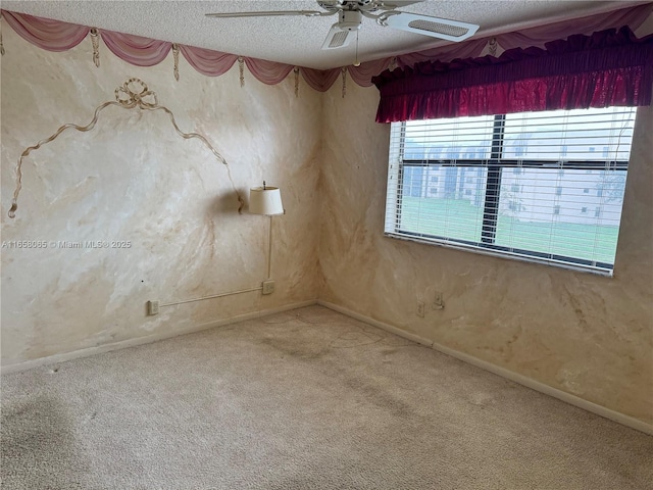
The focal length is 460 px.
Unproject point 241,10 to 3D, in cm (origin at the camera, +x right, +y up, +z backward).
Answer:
(-47, 130, -253)

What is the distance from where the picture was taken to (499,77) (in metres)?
2.87

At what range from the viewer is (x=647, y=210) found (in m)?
2.42

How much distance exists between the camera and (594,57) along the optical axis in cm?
246

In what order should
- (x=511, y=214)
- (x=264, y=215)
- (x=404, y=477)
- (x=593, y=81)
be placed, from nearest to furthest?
(x=404, y=477) → (x=593, y=81) → (x=511, y=214) → (x=264, y=215)

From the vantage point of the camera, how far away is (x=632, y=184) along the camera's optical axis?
2461mm

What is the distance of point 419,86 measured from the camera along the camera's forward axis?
3305 mm

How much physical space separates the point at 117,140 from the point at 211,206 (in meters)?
0.86

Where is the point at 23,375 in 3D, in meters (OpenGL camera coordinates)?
(-1.95, -0.84, -2.93)

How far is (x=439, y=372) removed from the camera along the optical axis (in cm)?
315

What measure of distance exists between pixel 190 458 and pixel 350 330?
6.38ft

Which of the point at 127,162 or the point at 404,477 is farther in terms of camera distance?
the point at 127,162

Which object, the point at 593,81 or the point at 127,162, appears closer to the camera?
the point at 593,81

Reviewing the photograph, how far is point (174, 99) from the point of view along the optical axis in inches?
133

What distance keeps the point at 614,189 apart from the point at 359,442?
1.97 m

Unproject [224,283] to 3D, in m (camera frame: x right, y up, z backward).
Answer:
(-0.87, -0.33, -3.91)

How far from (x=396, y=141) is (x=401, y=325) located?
4.97 ft

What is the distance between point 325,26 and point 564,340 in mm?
2414

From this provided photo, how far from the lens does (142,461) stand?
2.13 metres

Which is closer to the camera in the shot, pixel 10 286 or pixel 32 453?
pixel 32 453

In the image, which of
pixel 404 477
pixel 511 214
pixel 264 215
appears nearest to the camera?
pixel 404 477

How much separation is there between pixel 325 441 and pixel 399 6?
2.04 m

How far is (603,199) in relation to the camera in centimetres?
259
